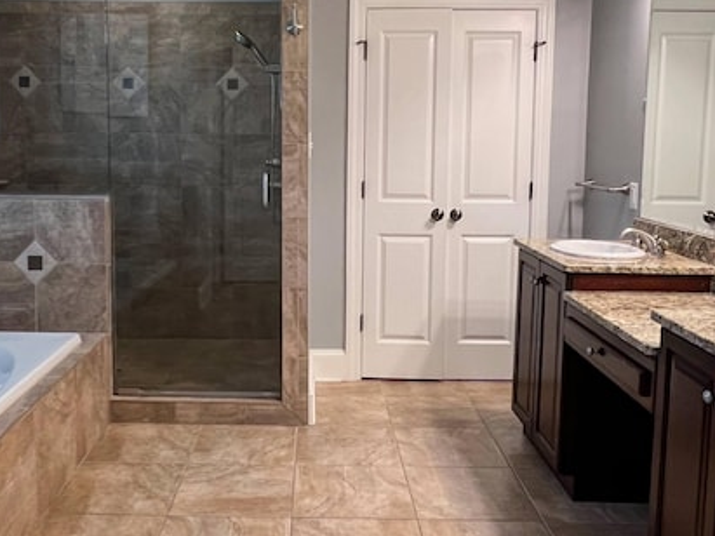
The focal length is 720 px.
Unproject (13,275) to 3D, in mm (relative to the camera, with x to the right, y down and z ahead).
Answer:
(-1609, 39, 3283)

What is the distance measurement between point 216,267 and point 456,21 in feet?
5.96

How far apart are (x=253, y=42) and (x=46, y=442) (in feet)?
6.74

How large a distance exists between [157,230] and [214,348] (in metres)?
0.69

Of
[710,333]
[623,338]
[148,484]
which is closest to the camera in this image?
[710,333]

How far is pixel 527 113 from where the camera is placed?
3892 millimetres

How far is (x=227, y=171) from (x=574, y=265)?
1.79 m

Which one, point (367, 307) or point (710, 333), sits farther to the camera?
point (367, 307)

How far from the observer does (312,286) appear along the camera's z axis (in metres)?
3.98

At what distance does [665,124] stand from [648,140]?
163 millimetres

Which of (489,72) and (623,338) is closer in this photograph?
(623,338)

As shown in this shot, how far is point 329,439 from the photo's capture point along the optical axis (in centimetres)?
330

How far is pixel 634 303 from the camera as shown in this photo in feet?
8.35

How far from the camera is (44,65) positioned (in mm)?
3567

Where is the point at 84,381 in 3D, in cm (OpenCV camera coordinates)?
(-115, 48, 300)

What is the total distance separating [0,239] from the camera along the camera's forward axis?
326cm

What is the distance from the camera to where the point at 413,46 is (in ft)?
12.4

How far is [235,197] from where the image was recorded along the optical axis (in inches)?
143

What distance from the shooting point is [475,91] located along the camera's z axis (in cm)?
385

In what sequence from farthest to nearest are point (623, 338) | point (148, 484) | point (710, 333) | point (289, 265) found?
point (289, 265) > point (148, 484) > point (623, 338) > point (710, 333)

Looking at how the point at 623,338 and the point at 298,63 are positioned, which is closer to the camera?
the point at 623,338

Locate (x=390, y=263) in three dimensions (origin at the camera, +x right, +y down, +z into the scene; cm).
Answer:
(18, -3, 398)

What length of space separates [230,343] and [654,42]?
2.44 m
